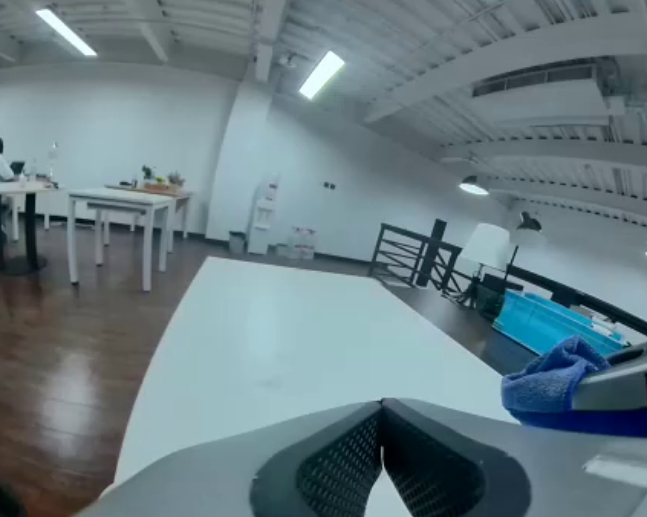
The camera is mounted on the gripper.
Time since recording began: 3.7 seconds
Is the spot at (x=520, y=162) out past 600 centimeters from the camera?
No
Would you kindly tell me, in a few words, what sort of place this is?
A large, open indoor workspace
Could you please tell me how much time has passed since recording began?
It has been 3.7 seconds since recording began.
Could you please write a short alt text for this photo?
A gripper holds its jaws over an empty white table, with a blue cloth off to the right.
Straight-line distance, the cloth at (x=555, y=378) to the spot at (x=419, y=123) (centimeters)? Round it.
461 centimeters
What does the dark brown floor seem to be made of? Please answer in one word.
Wood
